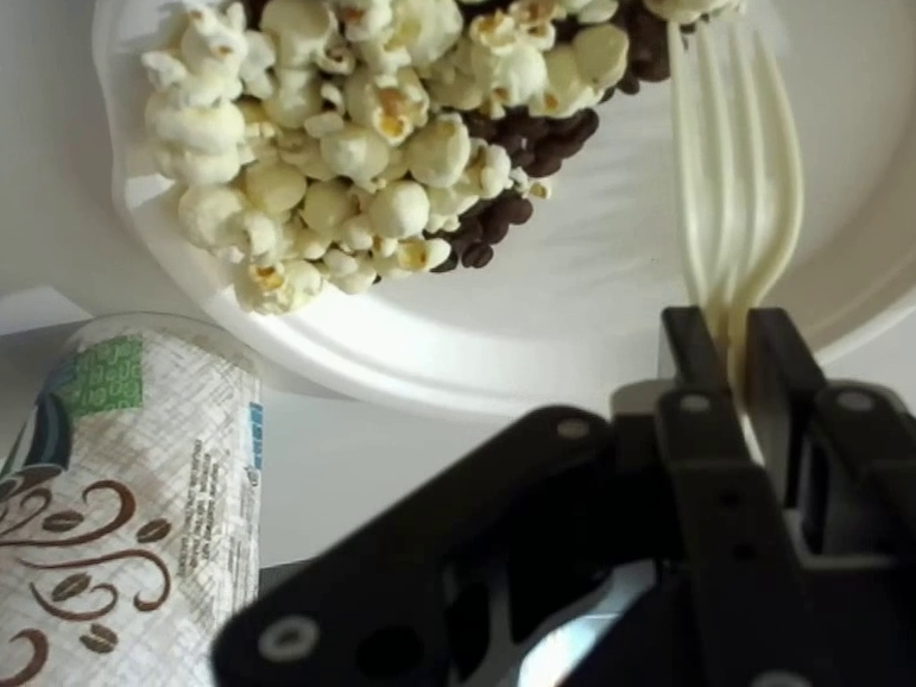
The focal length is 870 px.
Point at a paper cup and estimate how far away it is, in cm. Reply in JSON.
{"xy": [79, 531], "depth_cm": 21.1}
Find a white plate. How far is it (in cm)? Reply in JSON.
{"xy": [519, 335], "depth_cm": 28.3}
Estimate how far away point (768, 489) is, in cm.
10.0
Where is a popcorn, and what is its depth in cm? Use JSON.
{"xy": [366, 142], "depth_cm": 18.1}
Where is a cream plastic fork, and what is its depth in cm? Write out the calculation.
Pixel: (738, 176)
Opposite edges: (729, 18), (747, 317)
Size in the image = √((747 − 729)² + (317 − 18)²) = 300 px
Real size ≈ 5.9 cm
Distance from the camera = focal length × real size / size in the image = 870 × 5.9 / 300 = 17.1 cm
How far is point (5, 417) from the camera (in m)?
0.300
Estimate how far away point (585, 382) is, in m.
0.294
